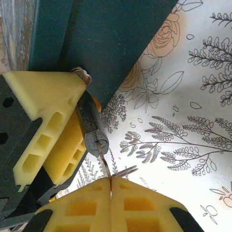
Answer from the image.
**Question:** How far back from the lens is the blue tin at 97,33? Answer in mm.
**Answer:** That's 100 mm.

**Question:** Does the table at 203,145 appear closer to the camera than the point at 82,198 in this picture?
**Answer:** no

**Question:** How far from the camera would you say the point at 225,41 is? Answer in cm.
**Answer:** The camera is 8.8 cm from the point at 225,41.

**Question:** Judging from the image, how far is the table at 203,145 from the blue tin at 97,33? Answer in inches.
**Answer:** Roughly 3.3 in.

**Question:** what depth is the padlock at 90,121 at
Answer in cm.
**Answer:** Close to 9.9 cm.

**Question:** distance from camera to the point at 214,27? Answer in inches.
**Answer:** I'd estimate 3.6 in.

